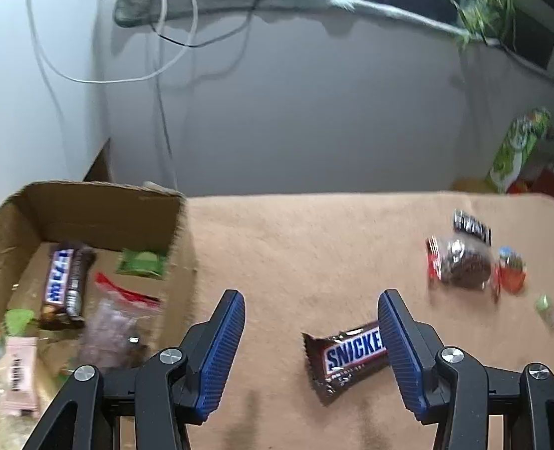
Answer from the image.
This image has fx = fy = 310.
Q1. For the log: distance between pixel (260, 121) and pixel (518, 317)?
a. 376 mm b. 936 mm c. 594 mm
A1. c

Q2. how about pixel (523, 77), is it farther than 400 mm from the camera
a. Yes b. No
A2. a

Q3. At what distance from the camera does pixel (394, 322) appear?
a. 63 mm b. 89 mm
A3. b

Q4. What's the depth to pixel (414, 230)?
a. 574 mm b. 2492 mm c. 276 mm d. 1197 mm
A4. c

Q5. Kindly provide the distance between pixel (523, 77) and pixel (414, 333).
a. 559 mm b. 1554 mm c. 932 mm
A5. c

